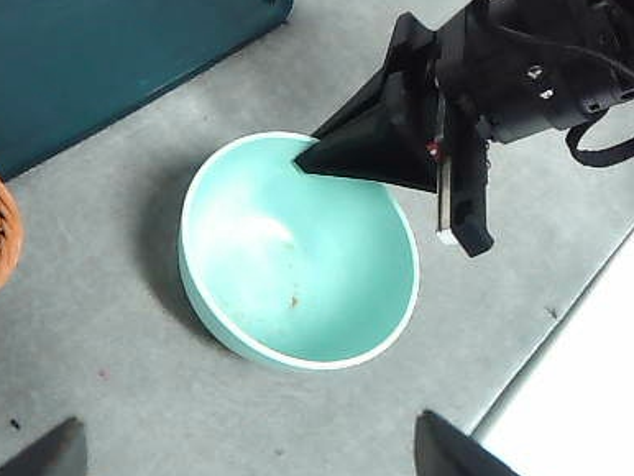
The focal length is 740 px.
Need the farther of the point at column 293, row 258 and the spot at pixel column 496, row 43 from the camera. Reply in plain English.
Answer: Ranking the point at column 293, row 258 and the spot at pixel column 496, row 43 by depth, the farther comes out as the point at column 293, row 258.
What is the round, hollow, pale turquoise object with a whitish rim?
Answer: It is a bowl.
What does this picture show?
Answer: A black robotic gripper reaches over the rim of a mint-coloured bowl on a grey surface, with a dark teal object at the top left and part of an orange item at the left edge.
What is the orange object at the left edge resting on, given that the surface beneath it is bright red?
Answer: The surface beneath it isn't red; it is grey.
